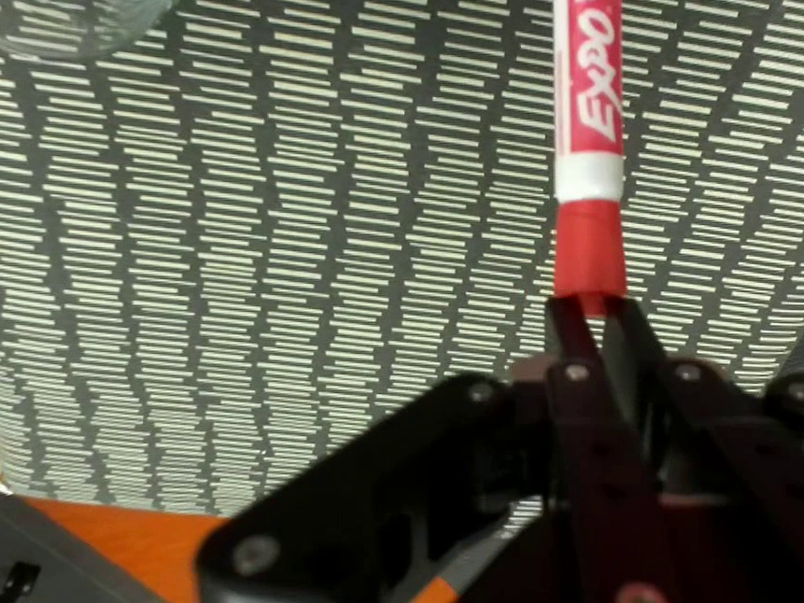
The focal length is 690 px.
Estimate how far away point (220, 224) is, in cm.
34.0
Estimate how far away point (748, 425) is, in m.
0.10
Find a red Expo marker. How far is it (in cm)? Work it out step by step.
Position in the image: (588, 81)
Opposite edges: (555, 123), (621, 123)
Span in the image = 621 - 555 = 66 px
True span ≈ 1.7 cm
Depth = focal length * true span / span in the image = 690 * 1.7 / 66 = 17.8 cm
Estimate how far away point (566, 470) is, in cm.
9.3
